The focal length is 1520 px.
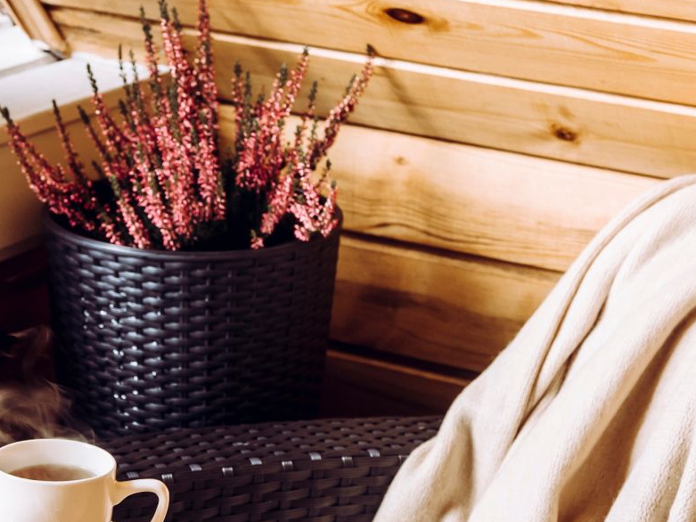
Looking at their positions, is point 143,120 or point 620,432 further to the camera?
point 143,120

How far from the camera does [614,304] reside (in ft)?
5.24

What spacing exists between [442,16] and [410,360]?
21.8 inches

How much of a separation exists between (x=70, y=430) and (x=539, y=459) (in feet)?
2.15

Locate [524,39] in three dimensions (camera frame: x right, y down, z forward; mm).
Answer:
(197, -250, 1754)

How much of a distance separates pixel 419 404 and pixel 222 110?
19.7 inches

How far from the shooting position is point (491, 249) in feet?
6.55

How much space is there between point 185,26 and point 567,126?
53 cm

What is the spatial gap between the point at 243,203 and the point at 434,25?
0.31 meters

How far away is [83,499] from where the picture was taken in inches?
44.2

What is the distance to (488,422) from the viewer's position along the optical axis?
1.63 meters

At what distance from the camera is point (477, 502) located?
1594 millimetres

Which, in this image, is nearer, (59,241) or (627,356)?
(627,356)

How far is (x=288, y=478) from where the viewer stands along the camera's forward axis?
161 cm

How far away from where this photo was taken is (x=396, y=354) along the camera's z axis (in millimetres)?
2148

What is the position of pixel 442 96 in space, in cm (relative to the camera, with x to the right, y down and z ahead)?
(12, -20, 192)

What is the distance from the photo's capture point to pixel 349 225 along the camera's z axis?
2123mm

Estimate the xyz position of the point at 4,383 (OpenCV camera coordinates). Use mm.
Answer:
(-456, 163, 1984)

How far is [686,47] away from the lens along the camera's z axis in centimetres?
166

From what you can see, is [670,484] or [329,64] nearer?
[670,484]

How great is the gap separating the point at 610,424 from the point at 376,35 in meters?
0.61
